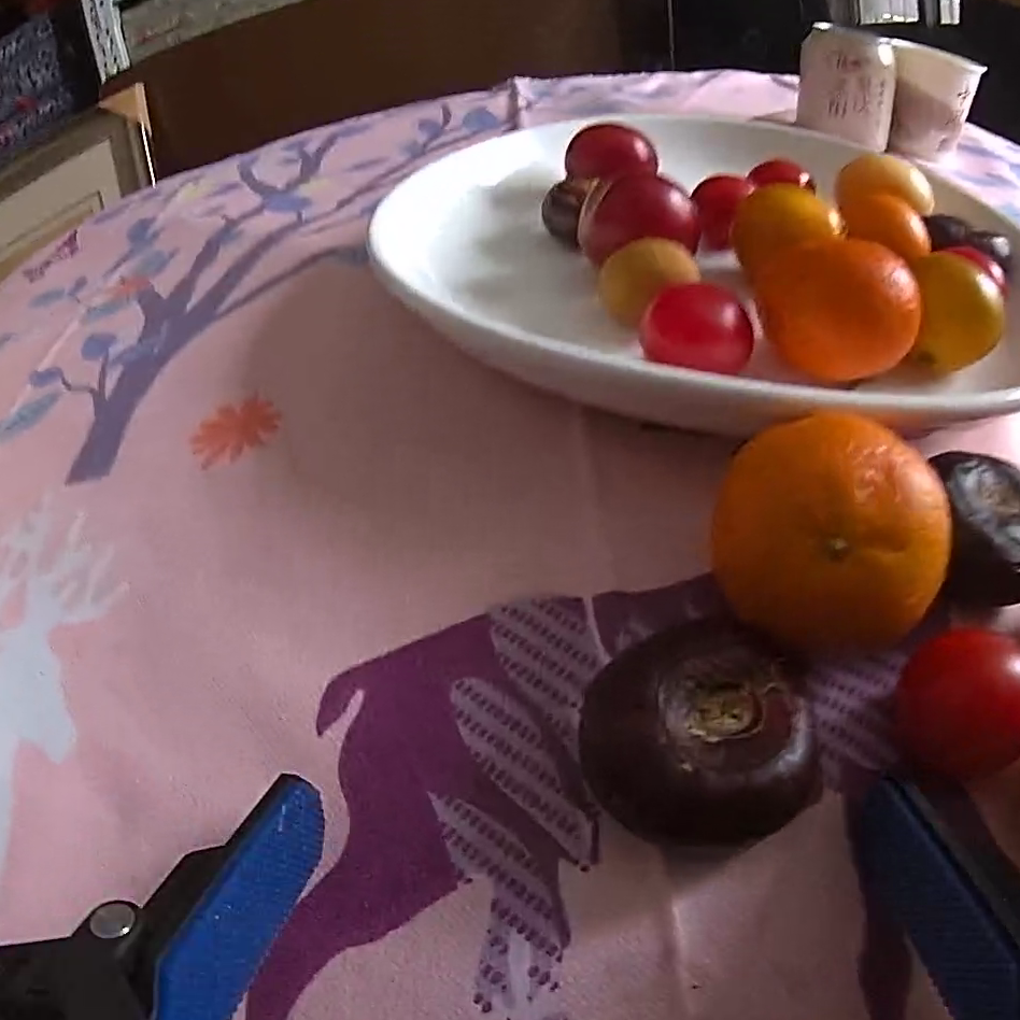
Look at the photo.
(1) To remove the red tomato at pixel (967, 697) from the shot by discarding one half, right or left, which half goes?
Solution: Right
(2) Would a block dropped immediately to the image-right of the dark fruit at pixel (698, 732) crowd the space between the dark fruit at pixel (698, 732) and the red tomato at pixel (967, 697)?
Solution: Yes
